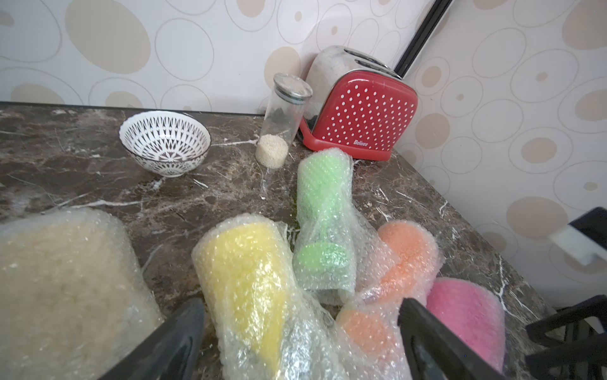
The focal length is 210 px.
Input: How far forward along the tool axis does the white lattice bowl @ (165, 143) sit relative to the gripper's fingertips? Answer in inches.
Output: 11.0 in.
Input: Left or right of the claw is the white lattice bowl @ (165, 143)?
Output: Left.
